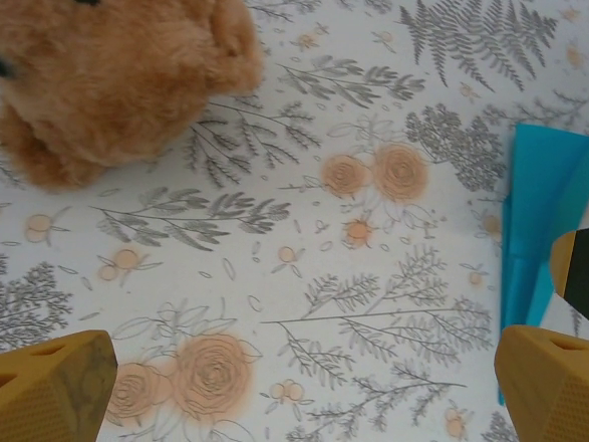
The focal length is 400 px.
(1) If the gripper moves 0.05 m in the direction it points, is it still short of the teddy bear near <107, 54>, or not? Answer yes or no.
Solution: Yes.
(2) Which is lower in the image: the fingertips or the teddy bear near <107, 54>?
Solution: The fingertips.
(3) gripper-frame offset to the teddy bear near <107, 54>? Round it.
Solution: 8 cm left, 6 cm up, 9 cm forward.
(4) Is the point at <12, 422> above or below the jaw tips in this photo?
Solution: Below.
